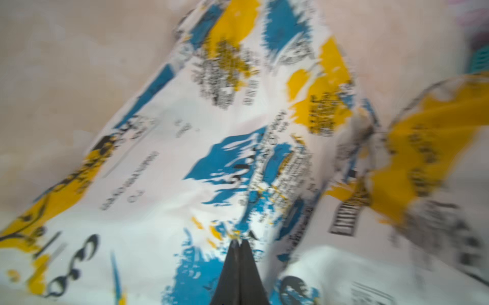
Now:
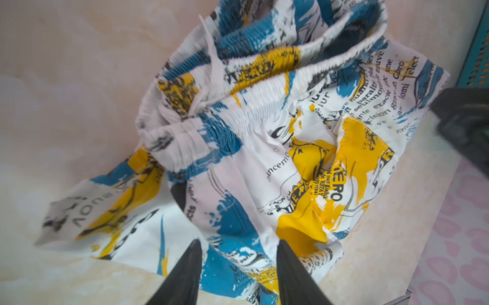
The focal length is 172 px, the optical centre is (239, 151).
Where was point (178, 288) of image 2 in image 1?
on the gripper
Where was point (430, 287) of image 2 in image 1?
out of view
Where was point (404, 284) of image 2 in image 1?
out of view
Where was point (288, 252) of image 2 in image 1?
on the gripper
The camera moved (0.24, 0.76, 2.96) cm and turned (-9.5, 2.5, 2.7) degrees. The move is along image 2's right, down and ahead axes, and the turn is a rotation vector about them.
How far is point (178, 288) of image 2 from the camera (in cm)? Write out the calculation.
Same point in image 1: it moves with the camera, so can't triangulate
Depth ≈ 6.3 cm
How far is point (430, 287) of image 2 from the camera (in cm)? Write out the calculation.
Same point in image 1: out of view, so can't triangulate
Depth ≈ 52.0 cm
